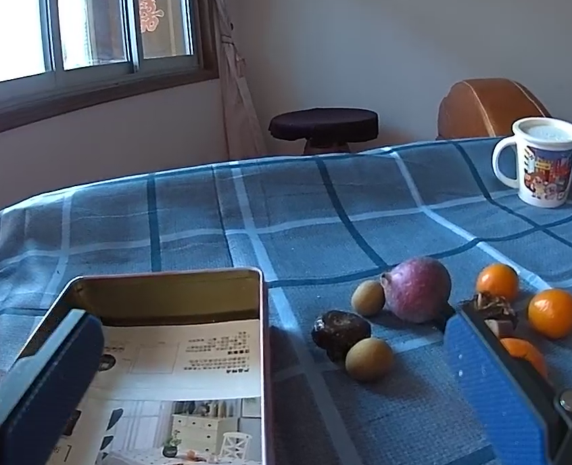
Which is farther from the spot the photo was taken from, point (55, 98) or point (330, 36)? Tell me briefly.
The farther one is point (330, 36).
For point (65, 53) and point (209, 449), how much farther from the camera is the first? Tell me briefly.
About 3.7 feet.
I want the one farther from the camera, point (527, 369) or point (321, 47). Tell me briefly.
Point (321, 47), by depth.
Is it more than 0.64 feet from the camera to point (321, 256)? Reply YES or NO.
YES
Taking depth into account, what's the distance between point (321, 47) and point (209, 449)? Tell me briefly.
Roughly 8.4 feet.
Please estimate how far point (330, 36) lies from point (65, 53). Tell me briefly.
Roughly 5.4 feet.
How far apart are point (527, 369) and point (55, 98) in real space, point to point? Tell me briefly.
They're about 5.0 feet apart.
